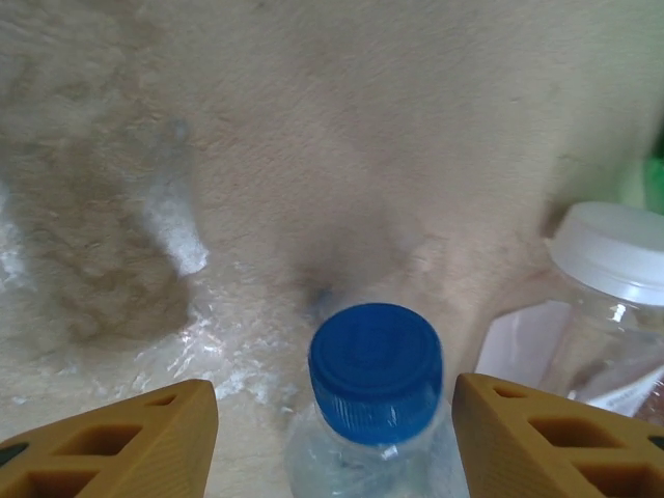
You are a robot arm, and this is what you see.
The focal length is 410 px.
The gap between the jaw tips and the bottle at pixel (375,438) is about 0.013 m.
